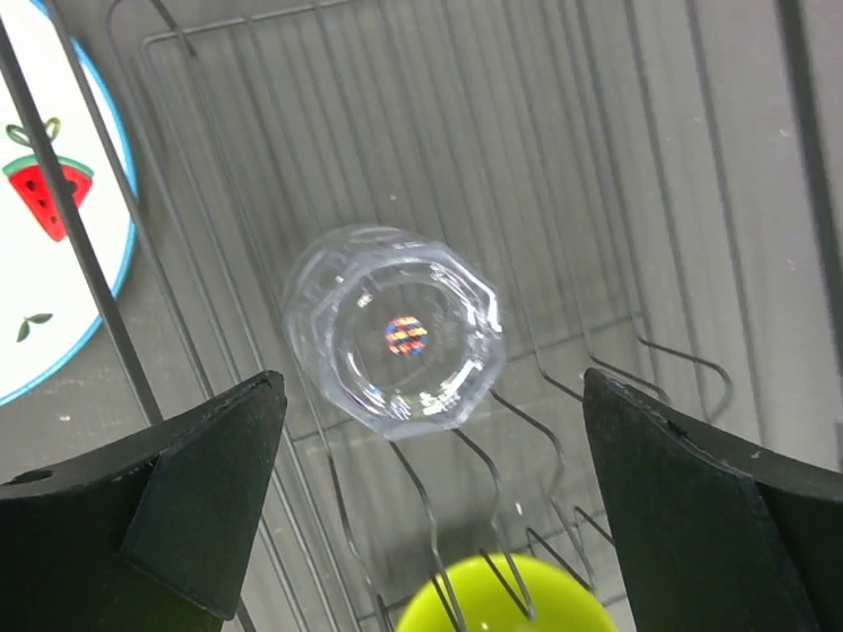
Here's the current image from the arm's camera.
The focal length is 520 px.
to reach the bowl @ (567, 606) do the jaws go right? Return JSON. -> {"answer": true}
Along the gripper's pointing direction, would the dish rack @ (476, 125) lie beyond a 9 cm advance? Return JSON. -> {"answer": true}
Which way must you shift to be aligned with the dish rack @ (476, 125): left or right? Return JSON. -> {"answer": "right"}
